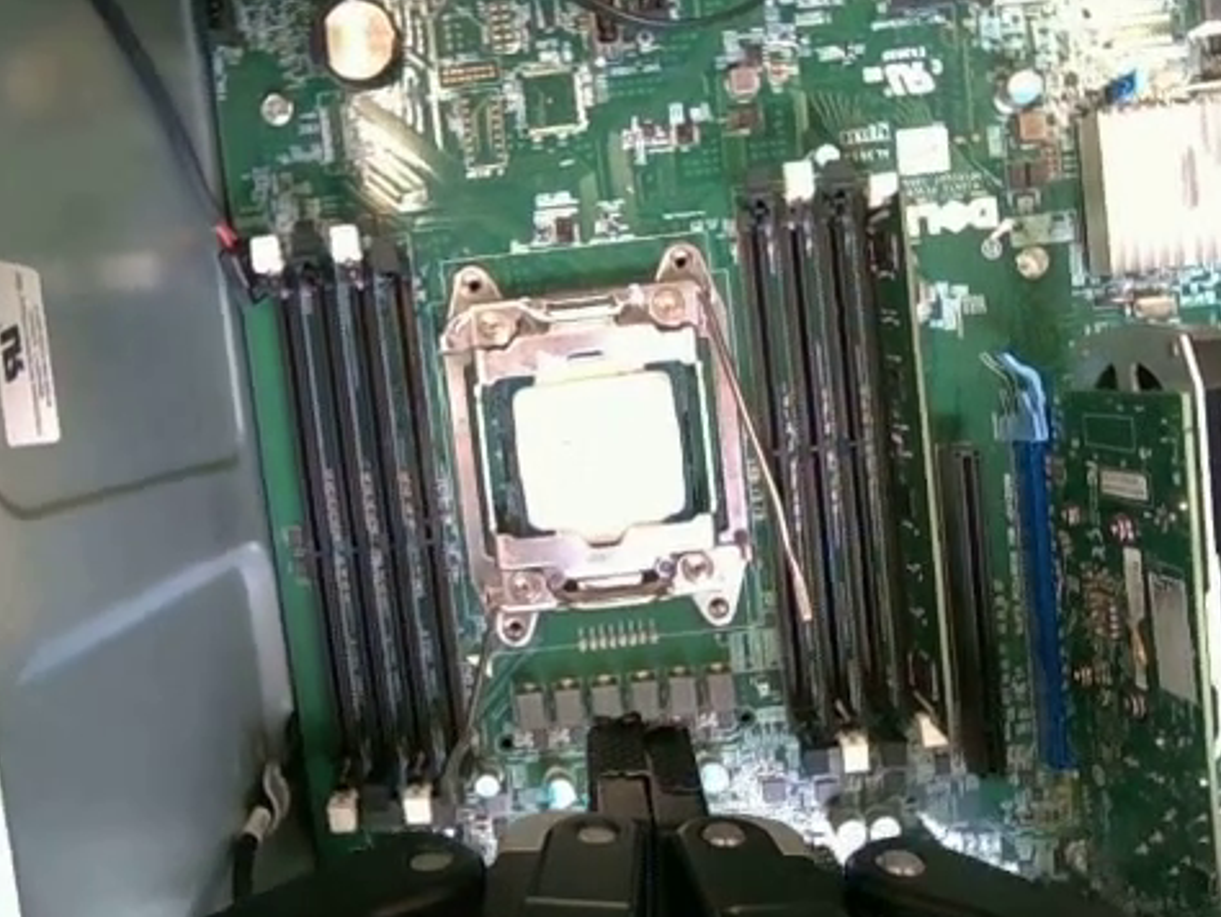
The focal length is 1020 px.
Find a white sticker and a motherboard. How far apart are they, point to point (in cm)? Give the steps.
White sticker: pixel (21, 341), depth ≈ 16.6 cm
Motherboard: pixel (851, 379), depth ≈ 26.7 cm
Gap in the image plane ≈ 16.6 cm
Depth gap = 26.7 − 16.6 = 10.1 cm
Distance = √(gap in the image plane² + depth gap²) = √(16.6² + 10.1²) = 19.4 cm
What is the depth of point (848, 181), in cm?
24.8
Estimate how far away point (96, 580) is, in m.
0.184
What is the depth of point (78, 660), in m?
0.176
